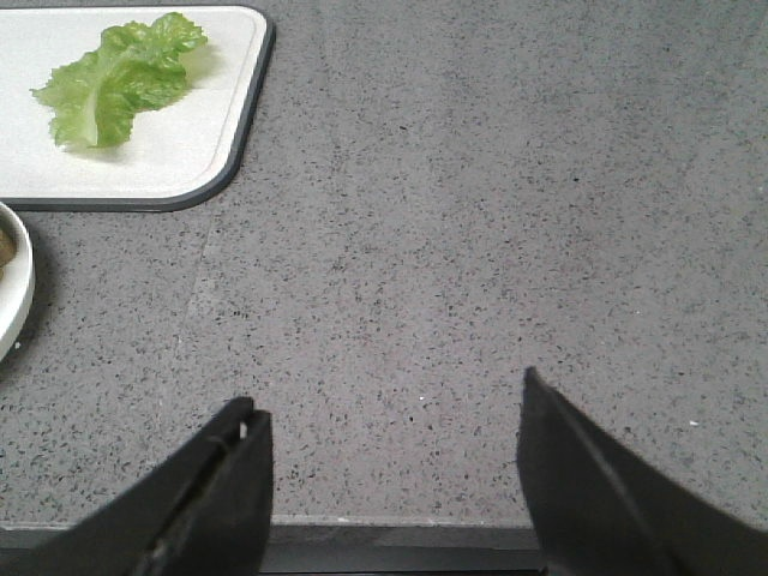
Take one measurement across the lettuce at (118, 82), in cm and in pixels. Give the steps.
True size ≈ 13.6 cm
Edge pixels: (52, 134), (193, 25)
Apparent size = √((193 − 52)² + (134 − 25)²) = 178 px
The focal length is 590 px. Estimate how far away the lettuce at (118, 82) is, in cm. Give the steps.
Depth = focal length × true size ÷ apparent size = 590 × 13.6 ÷ 178 = 45.1 cm
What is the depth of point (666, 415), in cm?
28.9
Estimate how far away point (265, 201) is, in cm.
38.9
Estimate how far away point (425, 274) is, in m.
0.347
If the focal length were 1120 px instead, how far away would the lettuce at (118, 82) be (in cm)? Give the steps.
Depth = focal length × true size ÷ apparent size = 1120 × 13.6 ÷ 178 = 85.6 cm
